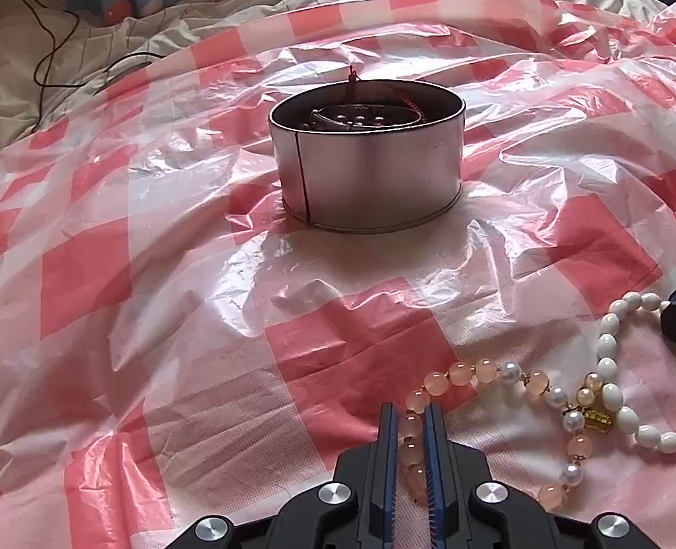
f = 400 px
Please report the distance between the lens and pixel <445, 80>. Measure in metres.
around 0.296 metres
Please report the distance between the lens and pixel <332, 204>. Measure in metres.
around 0.181 metres
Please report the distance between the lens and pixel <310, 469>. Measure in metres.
around 0.114 metres
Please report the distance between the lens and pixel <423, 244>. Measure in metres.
around 0.166 metres
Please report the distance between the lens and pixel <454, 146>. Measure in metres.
around 0.175 metres
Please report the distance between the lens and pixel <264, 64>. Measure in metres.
around 0.327 metres
